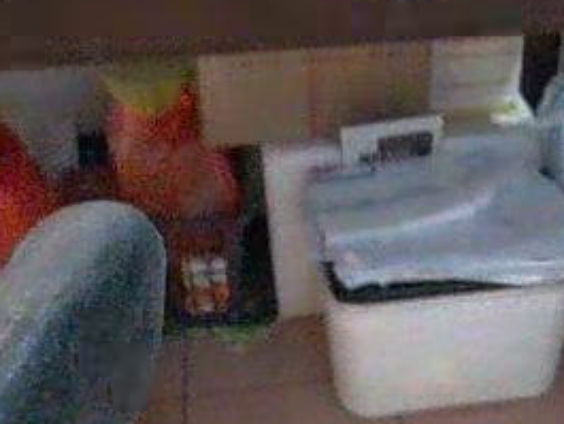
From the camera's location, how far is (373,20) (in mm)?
600

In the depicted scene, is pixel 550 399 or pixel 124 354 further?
pixel 550 399

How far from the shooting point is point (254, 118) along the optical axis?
1143 millimetres

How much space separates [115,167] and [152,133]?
83mm

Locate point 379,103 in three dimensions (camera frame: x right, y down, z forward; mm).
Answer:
(133, -147, 1157)

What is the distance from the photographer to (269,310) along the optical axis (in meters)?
1.312

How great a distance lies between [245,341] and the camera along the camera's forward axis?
1.293m

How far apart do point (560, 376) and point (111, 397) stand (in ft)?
3.856

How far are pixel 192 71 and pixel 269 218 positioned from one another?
22.6cm

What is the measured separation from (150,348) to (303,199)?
109.0cm

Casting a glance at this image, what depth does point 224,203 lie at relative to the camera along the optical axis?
124.5cm

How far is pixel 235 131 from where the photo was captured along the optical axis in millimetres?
1153

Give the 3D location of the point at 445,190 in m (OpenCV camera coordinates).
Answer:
(0.206, -0.027, 1.069)

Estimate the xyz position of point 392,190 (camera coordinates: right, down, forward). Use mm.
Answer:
(141, -27, 1087)

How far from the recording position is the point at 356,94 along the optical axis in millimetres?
1143

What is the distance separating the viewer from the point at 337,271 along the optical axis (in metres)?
0.995

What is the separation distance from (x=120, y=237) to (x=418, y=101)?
110.7cm

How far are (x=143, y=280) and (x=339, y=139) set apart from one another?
3.532 ft

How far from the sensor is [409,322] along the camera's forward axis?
1.042 metres

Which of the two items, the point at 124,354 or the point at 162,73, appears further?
the point at 162,73
